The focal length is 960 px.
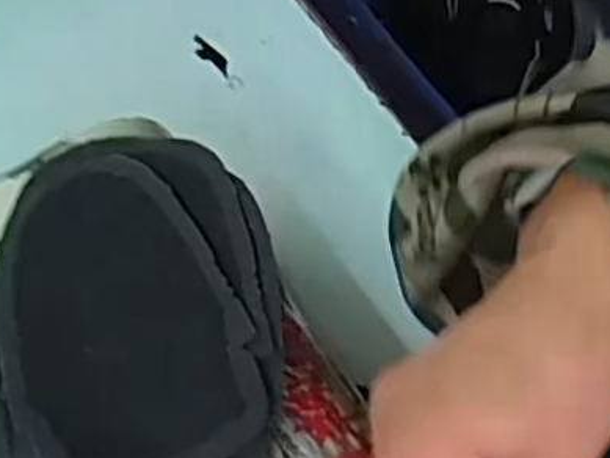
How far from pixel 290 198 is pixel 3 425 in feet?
0.80

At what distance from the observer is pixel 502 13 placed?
138.0 centimetres

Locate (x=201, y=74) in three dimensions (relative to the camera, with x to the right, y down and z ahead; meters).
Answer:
(-0.062, -0.092, 0.600)

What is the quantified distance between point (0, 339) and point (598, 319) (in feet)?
0.73

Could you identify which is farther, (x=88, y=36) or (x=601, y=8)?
(x=88, y=36)

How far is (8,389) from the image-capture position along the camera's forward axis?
0.36m

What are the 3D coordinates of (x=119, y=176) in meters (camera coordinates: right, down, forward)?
(-0.073, -0.020, 0.388)

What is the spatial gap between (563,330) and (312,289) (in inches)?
10.50

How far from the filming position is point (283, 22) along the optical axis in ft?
2.01

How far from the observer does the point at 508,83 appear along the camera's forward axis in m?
1.39

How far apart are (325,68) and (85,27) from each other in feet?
0.48

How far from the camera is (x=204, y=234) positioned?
0.38m

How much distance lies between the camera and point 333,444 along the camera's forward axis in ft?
1.23

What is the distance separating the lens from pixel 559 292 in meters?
0.30

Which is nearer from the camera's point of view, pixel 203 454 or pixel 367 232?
pixel 203 454

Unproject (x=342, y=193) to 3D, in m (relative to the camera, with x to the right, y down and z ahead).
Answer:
(0.022, -0.020, 0.563)

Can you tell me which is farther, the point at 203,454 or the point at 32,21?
the point at 32,21

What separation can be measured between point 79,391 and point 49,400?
0.037 ft

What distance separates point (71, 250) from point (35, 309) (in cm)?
2.7

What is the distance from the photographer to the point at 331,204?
562 mm

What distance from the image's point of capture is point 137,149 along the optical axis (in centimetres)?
39.5
